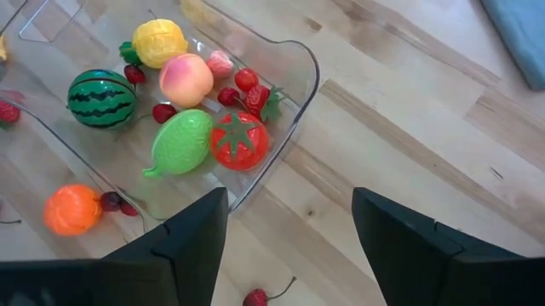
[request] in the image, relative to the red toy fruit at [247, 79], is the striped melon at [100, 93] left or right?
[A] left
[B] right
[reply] [A] left
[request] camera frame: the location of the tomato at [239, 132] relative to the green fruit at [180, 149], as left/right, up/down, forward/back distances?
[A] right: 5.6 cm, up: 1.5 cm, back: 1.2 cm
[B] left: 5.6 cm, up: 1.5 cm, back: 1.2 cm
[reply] [A] right: 5.6 cm, up: 1.5 cm, back: 1.2 cm
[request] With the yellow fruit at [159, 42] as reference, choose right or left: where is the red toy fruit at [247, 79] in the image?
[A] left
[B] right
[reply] [B] right
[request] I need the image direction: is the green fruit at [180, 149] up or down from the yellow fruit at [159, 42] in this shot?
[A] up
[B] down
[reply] [B] down
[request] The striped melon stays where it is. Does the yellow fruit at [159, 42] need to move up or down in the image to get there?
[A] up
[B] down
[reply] [B] down
